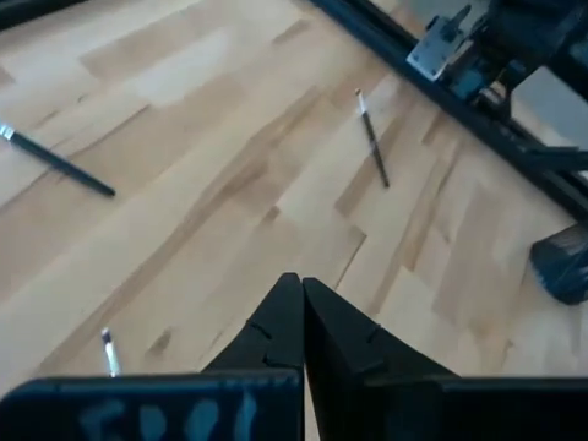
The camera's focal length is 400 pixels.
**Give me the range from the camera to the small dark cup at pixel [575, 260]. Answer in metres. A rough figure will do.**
0.46 metres

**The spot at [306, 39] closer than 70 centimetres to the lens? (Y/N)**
Y

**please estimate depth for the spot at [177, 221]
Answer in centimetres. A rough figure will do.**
31 centimetres

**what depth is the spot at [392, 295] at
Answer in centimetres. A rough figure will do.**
37 centimetres

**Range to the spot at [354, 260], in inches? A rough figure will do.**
14 inches

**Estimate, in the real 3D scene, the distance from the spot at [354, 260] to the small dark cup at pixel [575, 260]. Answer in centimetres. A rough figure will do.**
27 centimetres

